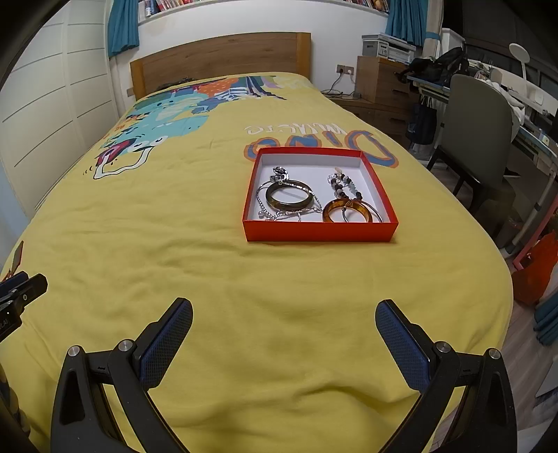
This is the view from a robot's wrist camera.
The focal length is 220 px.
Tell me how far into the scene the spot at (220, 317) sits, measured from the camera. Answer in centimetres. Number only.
20.4
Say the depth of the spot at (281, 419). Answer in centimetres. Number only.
12.6
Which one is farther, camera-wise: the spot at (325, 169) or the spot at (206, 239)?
spot at (325, 169)
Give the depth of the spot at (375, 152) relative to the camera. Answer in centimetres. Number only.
45.9
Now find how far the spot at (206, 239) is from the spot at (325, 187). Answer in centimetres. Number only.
21.1
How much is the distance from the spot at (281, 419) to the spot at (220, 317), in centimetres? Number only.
11.8
